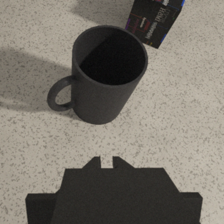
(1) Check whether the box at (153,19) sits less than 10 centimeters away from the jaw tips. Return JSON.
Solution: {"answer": false}
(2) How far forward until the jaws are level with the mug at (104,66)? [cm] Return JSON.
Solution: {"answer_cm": 15.3}
